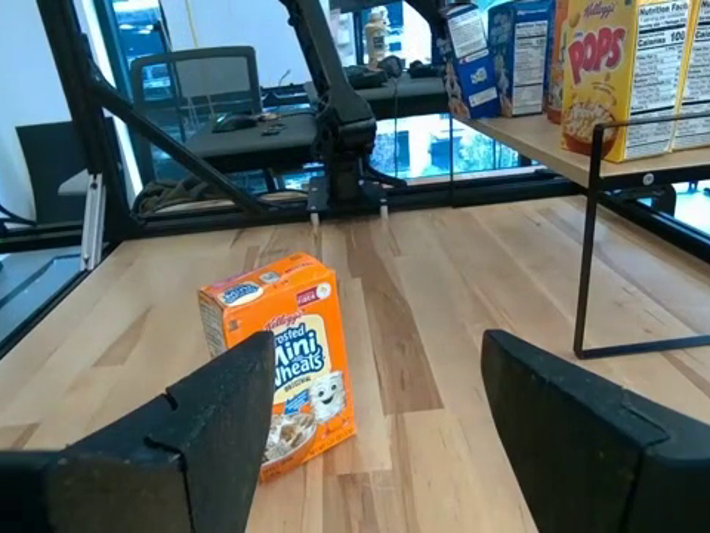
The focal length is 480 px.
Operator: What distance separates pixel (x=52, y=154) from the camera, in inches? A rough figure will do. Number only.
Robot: 125
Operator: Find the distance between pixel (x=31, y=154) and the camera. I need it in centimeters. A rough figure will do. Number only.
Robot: 321
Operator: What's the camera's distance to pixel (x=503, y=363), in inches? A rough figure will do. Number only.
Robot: 4
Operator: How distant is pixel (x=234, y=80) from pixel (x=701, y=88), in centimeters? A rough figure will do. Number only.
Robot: 171
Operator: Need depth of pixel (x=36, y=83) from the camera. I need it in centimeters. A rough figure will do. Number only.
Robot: 301
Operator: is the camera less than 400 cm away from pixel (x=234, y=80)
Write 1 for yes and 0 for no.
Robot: 1
